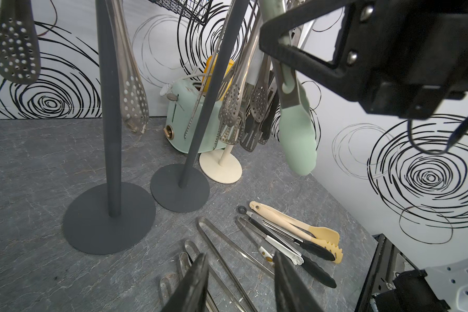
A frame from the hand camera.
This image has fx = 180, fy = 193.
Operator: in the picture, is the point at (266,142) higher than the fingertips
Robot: yes
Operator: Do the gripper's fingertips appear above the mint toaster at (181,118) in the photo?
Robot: no
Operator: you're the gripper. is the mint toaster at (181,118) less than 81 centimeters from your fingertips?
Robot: yes
